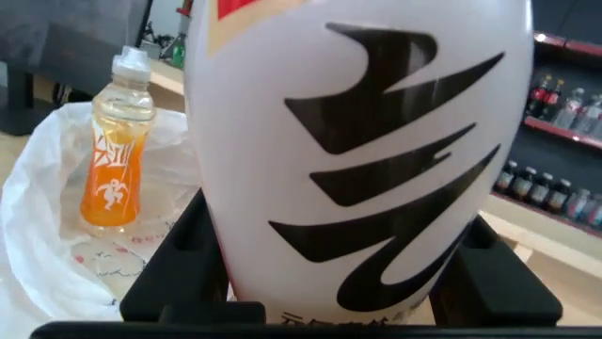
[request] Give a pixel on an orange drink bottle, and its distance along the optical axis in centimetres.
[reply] [118, 155], 36 centimetres
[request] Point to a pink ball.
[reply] Not visible
